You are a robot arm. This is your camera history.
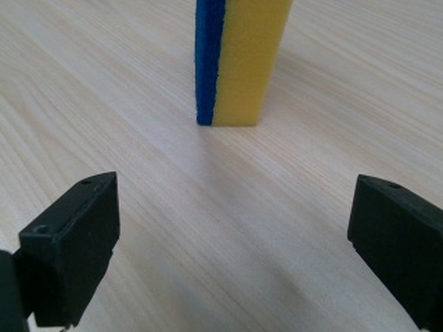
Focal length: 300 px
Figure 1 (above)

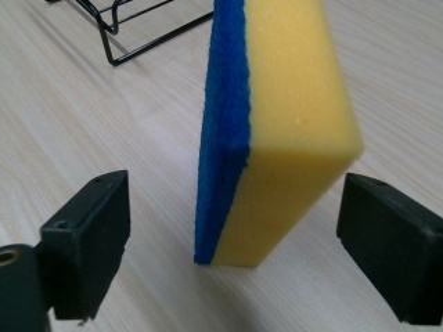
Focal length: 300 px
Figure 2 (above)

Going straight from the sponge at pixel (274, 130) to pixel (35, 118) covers 19.2 cm.
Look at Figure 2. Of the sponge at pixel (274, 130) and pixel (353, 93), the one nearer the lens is the sponge at pixel (274, 130).
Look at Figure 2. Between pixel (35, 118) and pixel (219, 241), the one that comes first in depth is pixel (219, 241).
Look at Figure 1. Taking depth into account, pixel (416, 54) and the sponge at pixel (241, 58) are 16.3 cm apart.
